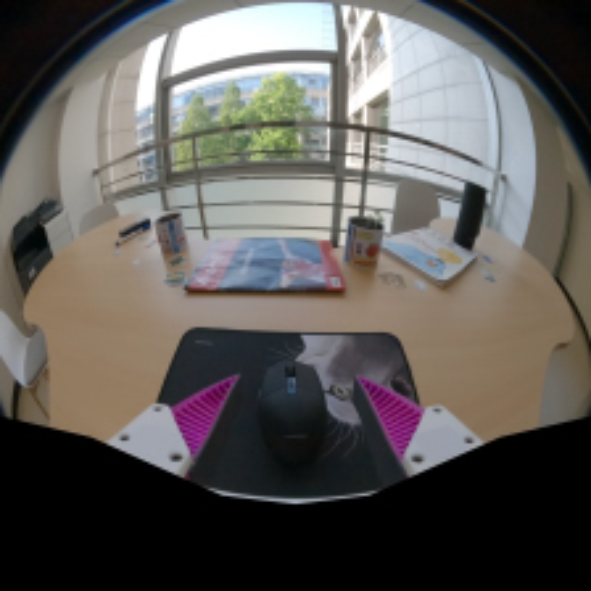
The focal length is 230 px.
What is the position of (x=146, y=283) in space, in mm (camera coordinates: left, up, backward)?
(304, 23, -399)

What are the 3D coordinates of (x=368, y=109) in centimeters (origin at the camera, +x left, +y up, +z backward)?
(-53.8, 138.2, -122.7)

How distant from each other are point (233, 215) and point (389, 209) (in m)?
1.248

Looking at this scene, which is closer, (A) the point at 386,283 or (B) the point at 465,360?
(B) the point at 465,360

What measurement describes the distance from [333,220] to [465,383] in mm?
1679

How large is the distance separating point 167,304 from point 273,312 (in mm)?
184

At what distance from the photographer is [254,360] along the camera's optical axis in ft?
0.879

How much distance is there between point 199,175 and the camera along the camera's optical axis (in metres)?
1.563

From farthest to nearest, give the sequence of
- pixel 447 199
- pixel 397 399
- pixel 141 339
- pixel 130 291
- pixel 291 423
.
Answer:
pixel 447 199 → pixel 130 291 → pixel 141 339 → pixel 291 423 → pixel 397 399

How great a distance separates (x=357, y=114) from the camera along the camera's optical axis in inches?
49.62

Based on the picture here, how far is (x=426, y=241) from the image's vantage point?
21.37 inches

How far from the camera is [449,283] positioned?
0.405m

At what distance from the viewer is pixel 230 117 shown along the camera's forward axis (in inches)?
51.30

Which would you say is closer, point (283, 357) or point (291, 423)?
point (291, 423)

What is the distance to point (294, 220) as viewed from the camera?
178.6 centimetres

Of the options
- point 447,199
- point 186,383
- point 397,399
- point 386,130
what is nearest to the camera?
point 397,399

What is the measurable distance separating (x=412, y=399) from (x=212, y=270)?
1.286 feet

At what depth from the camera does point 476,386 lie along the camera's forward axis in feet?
0.712

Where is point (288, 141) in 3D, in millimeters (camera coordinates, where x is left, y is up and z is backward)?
(51, 1121, -1415)

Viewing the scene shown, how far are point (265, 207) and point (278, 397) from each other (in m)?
1.747

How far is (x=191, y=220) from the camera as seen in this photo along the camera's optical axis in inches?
72.18

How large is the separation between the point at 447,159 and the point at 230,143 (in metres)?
1.754

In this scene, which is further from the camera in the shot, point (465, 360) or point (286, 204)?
point (286, 204)
